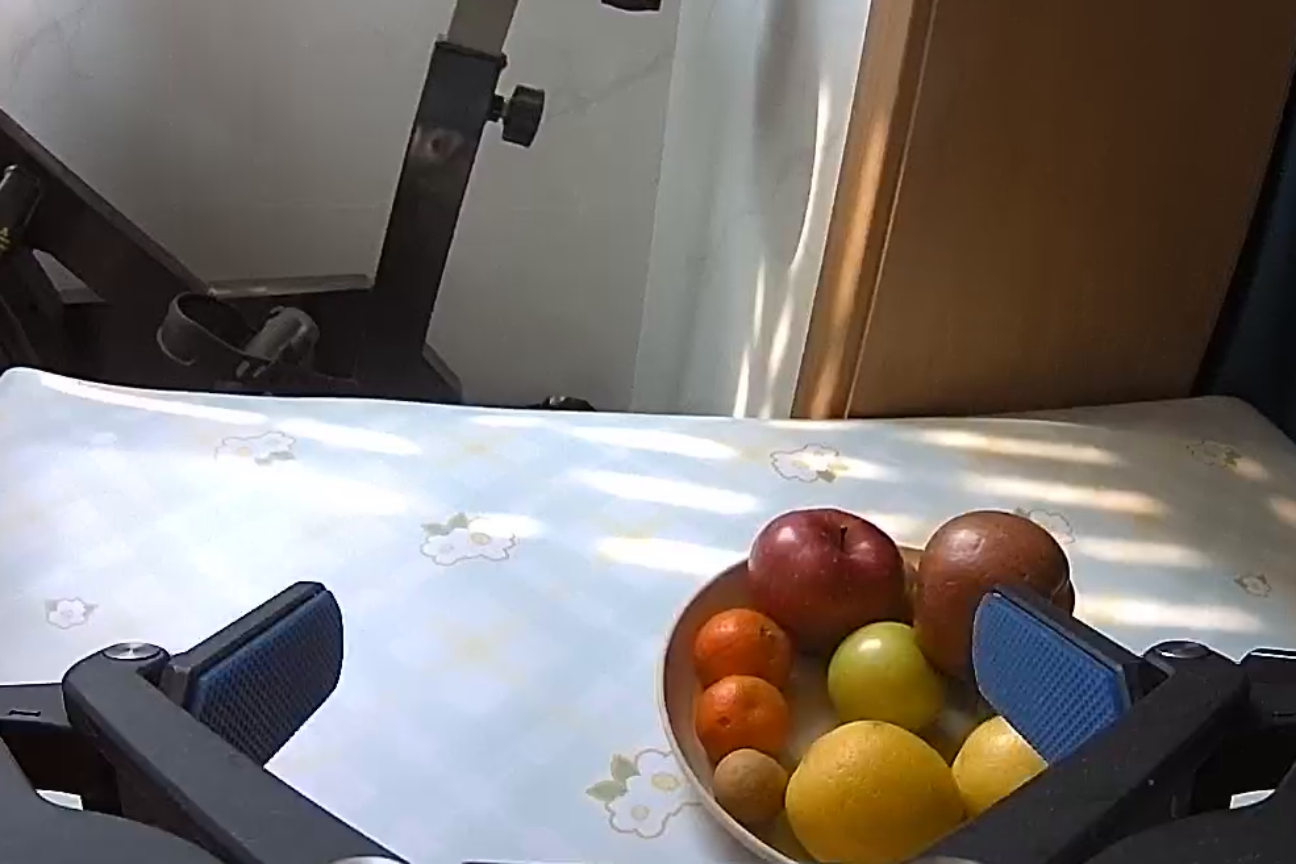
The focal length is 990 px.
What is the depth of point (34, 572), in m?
0.393
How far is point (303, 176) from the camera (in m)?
1.099
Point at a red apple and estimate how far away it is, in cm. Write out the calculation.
Position in the image: (821, 571)
Endpoints: (756, 604), (894, 544)
Apparent size = sqrt((894 - 756)^2 + (604 - 544)^2) = 150 px
Real size ≈ 6.4 cm
Depth = focal length * real size / apparent size = 990 * 6.4 / 150 = 42.2 cm
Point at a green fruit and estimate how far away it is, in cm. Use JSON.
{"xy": [880, 677], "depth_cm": 35.3}
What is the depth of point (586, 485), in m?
0.517
